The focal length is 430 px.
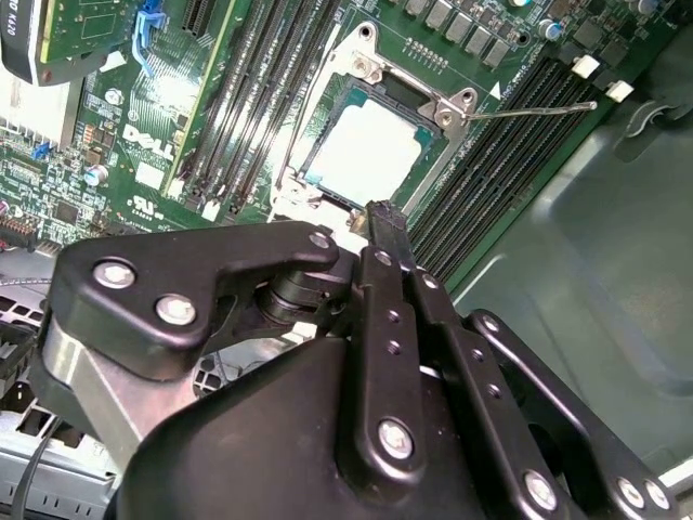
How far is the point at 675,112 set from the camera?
0.175 m

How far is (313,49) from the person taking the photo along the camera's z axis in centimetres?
19.1

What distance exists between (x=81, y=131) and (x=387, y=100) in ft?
0.507

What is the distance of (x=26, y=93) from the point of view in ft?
0.646

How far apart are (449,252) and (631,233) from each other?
95 mm

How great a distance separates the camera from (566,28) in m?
0.185

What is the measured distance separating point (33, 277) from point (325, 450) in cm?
30.1

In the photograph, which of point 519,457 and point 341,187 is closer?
point 519,457

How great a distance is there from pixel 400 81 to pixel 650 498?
0.175m

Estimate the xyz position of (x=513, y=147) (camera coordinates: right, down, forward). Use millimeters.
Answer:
(84, -54, 214)

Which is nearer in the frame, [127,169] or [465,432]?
[465,432]

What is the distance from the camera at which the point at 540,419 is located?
10.4 cm

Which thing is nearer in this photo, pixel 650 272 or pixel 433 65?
pixel 650 272

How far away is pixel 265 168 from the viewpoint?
8.75 inches

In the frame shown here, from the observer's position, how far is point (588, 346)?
0.163 meters

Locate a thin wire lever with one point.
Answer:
[558, 111]

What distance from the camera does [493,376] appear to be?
92 millimetres

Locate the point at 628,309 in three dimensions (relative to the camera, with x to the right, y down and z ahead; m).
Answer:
(0.104, 0.019, 0.156)
